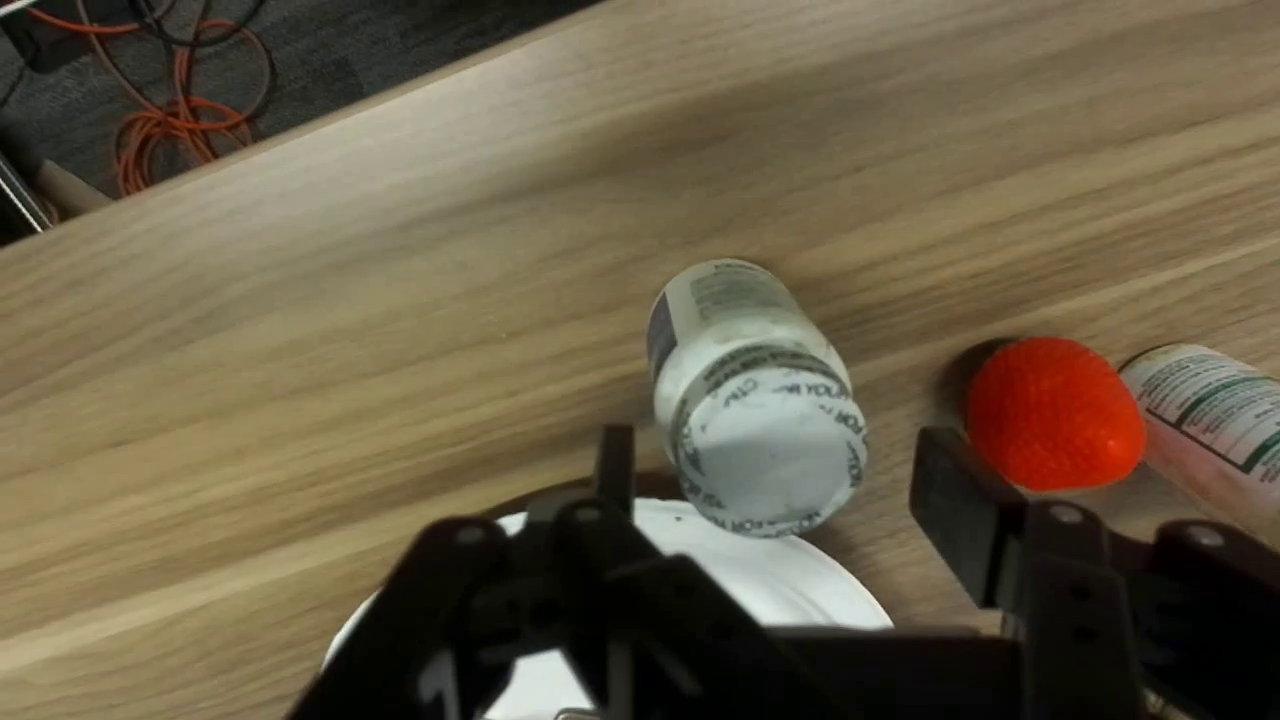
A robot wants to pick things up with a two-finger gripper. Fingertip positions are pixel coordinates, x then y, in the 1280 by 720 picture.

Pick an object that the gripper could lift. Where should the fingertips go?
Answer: [[963, 472], [1116, 318]]

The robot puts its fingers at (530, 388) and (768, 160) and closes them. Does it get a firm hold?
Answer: No

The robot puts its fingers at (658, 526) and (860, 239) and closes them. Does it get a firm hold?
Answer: Yes

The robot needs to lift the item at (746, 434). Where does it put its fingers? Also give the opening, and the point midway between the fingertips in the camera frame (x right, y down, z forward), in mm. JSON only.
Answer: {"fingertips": [[618, 438], [884, 337]], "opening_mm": 67, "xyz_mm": [25, 6, 174]}

